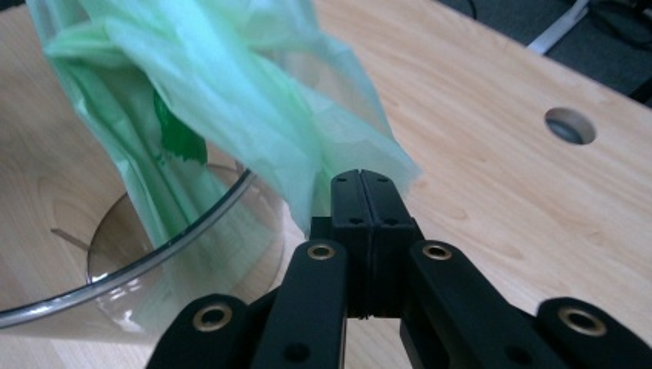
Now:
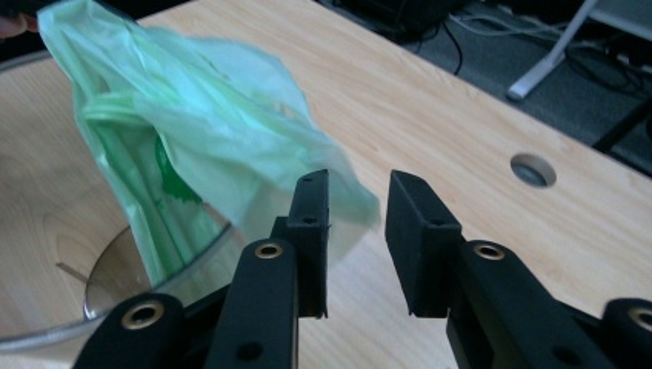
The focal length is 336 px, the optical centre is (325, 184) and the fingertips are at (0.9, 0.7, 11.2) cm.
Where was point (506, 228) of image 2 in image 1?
[542, 188]
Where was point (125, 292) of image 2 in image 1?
[129, 260]
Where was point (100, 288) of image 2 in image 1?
[103, 256]
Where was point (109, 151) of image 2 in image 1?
[89, 96]
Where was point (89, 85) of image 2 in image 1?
[62, 13]
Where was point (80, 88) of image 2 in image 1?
[49, 17]
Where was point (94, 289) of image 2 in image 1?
[96, 257]
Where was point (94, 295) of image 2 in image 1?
[97, 264]
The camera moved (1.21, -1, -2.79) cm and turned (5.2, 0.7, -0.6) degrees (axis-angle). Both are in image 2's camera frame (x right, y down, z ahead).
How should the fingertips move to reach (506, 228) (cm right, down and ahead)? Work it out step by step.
Same point in image 1: (542, 188)
Lens distortion: small
With the camera's turn undone = (542, 188) rotated by (-5.2, -0.7, 0.6) degrees = (537, 221)
Disparity in x = 537 − 506 = 31 px
Pixels from centre = 537 − 325 = 212 px
Depth = (focal length × move right − pixels from centre × move ahead) / disparity = (336 × 1.21 − 212 × (-2.79)) / 31 = (406.56 − (-591.48)) / 31 = 998.04 / 31 = 32.2 cm
Right of the camera ≈ 17.5 cm
Down from the camera ≈ 4.3 cm
Offset = (right, down, depth) − fingertips = (17.5, 4.3, 32.2) − (0.9, 0.7, 11.2) = (16.6, 3.6, 21.0) cm
Between the fingers? no
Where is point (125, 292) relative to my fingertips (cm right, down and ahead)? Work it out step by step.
Same point in image 1: (129, 260)
Lens distortion: small
With the camera's turn undone = (129, 260) rotated by (-5.2, -0.7, 0.6) degrees = (117, 291)
Disparity in x = 117 − 125 = -8 px, too small to triangulate
Estimated depth ≈ 26.1 cm
Right of the camera ≈ -15.7 cm
Down from the camera ≈ 8.6 cm
Offset = (right, down, depth) − fingertips = (-15.7, 8.6, 26.1) − (0.9, 0.7, 11.2) = (-16.6, 7.9, 14.9) cm
Between the fingers? no
